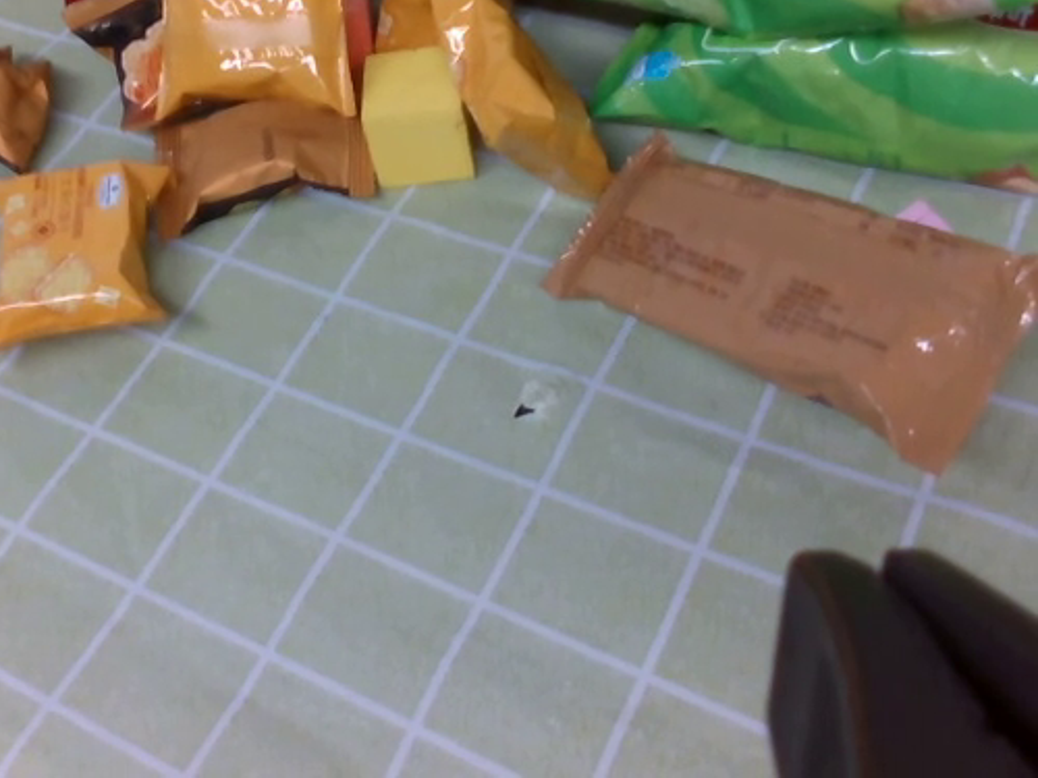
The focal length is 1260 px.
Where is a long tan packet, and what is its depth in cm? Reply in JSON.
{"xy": [802, 291], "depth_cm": 35.0}
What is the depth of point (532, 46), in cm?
43.2
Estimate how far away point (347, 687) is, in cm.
34.5
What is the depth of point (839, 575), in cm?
10.8
